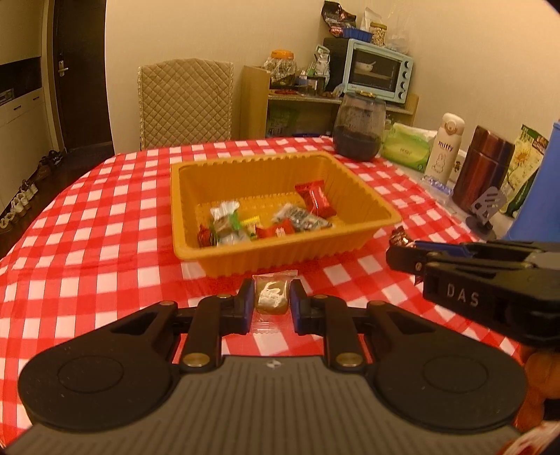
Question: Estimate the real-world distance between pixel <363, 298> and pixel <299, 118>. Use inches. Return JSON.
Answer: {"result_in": 54.1}

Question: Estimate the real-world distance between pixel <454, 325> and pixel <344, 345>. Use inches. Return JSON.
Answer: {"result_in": 11.5}

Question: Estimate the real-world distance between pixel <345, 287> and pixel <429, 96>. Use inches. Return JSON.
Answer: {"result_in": 53.2}

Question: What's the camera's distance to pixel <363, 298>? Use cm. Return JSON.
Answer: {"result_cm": 28.5}

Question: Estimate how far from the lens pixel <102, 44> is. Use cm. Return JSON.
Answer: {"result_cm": 179.7}

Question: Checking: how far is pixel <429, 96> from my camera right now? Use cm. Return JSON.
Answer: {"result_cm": 111.3}

